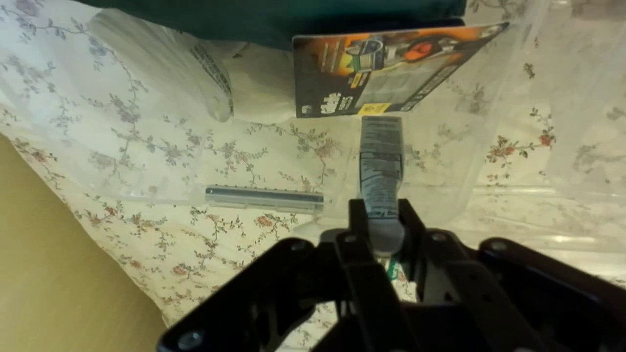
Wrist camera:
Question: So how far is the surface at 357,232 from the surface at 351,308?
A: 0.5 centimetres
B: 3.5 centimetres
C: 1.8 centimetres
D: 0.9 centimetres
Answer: B

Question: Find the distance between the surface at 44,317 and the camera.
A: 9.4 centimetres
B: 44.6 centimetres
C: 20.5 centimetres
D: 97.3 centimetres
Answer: D

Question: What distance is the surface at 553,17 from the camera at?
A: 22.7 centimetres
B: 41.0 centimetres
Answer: B

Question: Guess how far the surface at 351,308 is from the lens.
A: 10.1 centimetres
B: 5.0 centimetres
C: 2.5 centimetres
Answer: A

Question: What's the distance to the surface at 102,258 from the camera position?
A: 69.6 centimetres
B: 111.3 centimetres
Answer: B

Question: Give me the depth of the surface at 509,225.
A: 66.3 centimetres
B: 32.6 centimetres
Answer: A

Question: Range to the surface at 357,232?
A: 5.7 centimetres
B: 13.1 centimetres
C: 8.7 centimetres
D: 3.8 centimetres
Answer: B

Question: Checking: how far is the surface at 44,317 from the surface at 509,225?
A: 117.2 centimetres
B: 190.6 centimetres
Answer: A

